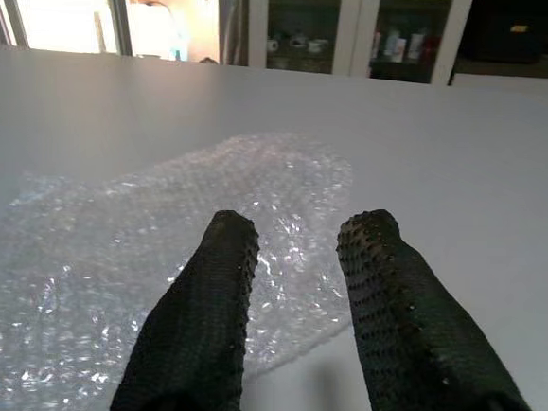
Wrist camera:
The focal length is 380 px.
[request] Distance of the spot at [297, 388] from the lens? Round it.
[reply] About 16 centimeters.
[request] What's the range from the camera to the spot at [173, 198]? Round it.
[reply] About 27 centimeters.
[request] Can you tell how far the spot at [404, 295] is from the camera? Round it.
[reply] About 7 centimeters.
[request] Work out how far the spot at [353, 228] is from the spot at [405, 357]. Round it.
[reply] About 4 centimeters.
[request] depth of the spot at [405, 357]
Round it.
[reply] About 6 centimeters.
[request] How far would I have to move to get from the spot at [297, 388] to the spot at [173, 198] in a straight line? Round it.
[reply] About 15 centimeters.
